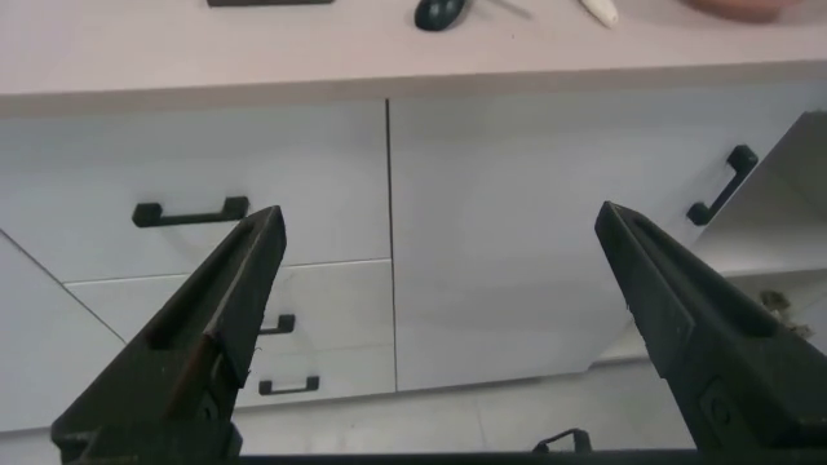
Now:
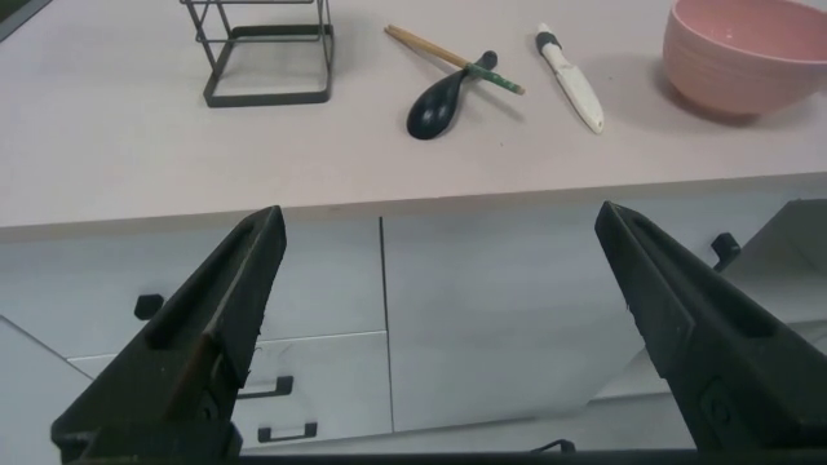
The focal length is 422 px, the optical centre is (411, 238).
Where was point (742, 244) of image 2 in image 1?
[760, 156]
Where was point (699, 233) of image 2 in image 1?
[716, 143]
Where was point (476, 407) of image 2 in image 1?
[482, 363]
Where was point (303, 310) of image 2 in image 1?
[305, 227]
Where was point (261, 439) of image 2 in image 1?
[262, 392]
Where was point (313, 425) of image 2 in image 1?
[315, 379]
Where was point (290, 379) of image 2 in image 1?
[291, 318]
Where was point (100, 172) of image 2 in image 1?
[94, 56]
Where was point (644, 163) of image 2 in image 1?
[660, 51]
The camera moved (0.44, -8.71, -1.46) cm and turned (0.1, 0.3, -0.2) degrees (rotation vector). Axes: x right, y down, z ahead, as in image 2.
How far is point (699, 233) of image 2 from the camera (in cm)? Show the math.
Same point in image 1: (716, 143)
Lens distortion: small
Corrected for the turn = (716, 143) rotated by (-0.1, -0.3, 0.2) degrees = (713, 145)
Parallax in y = 145 − 233 = -88 px
Pixels from centre = 145 − 238 = -93 px
Depth = (focal length × move down − pixels from centre × move ahead) ÷ parallax = (422 × (-8.71) − (-93) × (-1.46)) ÷ (-88) = (-3675.62 − 135.78) ÷ (-88) = -3811.4 ÷ (-88) = 43.3 cm
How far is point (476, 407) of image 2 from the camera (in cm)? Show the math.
Same point in image 1: (482, 363)
Lens distortion: small
Corrected for the turn = (482, 363) rotated by (-0.1, -0.3, 0.2) degrees = (479, 364)
Parallax in y = 364 − 407 = -43 px
Pixels from centre = 364 − 238 = 126 px
Depth = (focal length × move down − pixels from centre × move ahead) ÷ parallax = (422 × (-8.71) − 126 × (-1.46)) ÷ (-43) = (-3675.62 − (-183.96)) ÷ (-43) = -3491.66 ÷ (-43) = 81.2 cm
